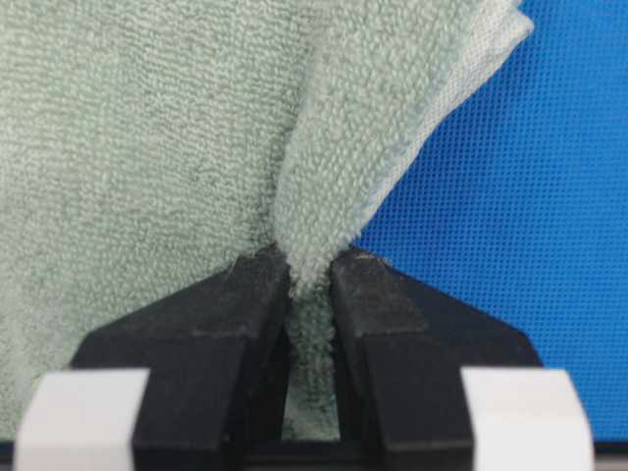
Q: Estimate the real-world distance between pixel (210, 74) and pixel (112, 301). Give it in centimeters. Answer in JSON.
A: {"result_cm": 6.1}
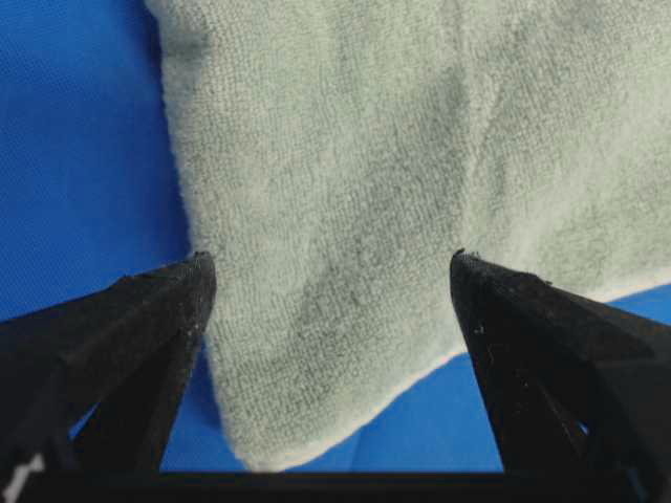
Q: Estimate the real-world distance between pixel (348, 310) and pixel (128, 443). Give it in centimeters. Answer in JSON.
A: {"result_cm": 15.4}
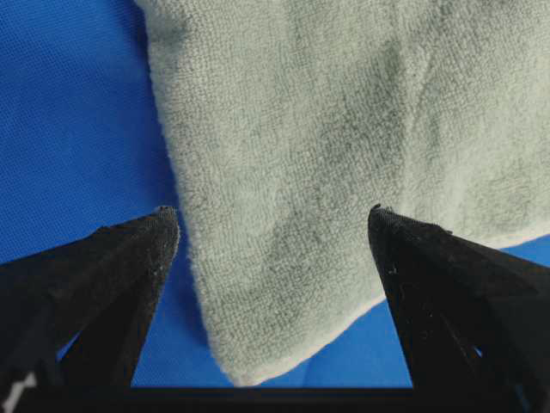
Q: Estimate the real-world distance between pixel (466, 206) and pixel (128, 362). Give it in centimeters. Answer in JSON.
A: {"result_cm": 20.7}
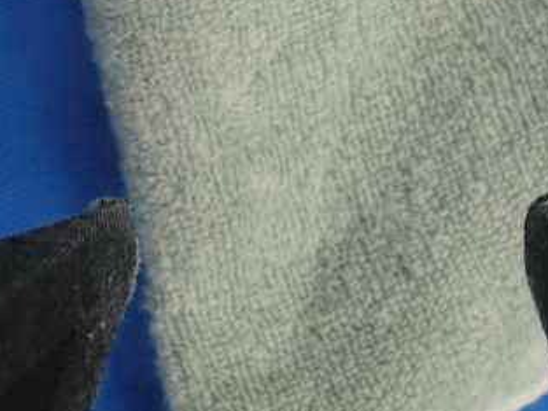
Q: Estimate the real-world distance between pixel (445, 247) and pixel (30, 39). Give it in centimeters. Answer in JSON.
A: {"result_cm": 10.9}
